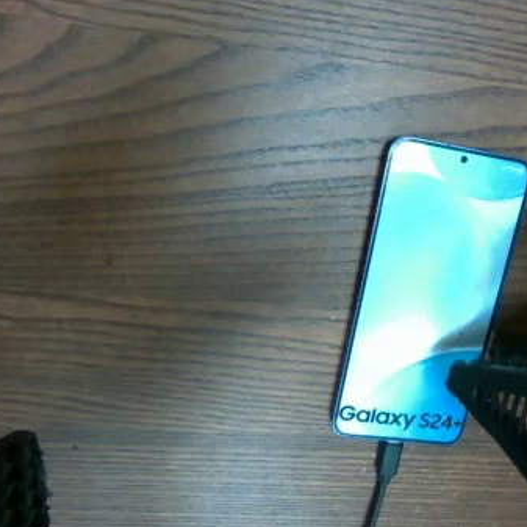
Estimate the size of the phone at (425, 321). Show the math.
Physical size ≈ 15.7 cm
Edges: (401, 440), (462, 147)
Size in pixels = √((462 − 401)² + (440 − 147)²) = 299 px
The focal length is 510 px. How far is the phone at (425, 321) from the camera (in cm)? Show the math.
Distance from the camera = focal length × physical size / size in pixels = 510 × 15.7 / 299 = 26.8 cm
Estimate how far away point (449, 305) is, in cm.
26.2
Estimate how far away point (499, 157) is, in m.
0.247
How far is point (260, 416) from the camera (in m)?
0.273
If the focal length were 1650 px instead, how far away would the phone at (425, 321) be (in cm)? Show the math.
Distance from the camera = focal length × physical size / size in pixels = 1650 × 15.7 / 299 = 86.6 cm
